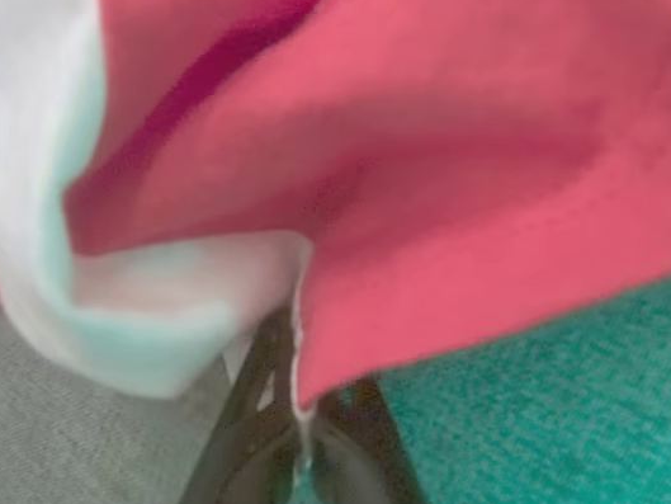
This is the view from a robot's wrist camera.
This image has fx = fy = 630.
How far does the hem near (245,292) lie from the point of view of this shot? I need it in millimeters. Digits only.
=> 86
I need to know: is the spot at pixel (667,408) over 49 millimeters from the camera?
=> Yes
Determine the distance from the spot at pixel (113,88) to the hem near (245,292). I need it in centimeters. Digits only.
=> 3.1
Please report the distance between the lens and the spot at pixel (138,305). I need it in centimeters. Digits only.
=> 8.0
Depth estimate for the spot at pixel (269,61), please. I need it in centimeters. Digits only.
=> 8.0
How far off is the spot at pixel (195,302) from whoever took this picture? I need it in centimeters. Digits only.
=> 8.3
